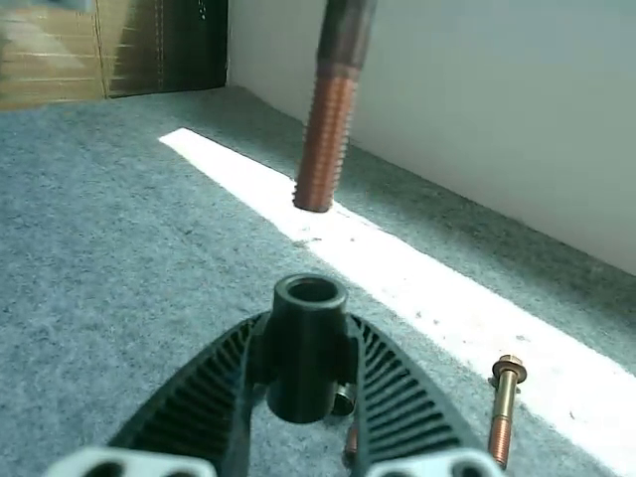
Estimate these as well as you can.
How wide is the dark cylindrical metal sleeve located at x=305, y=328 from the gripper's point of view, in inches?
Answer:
0.7
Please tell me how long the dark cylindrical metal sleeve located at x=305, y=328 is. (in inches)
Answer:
1.5
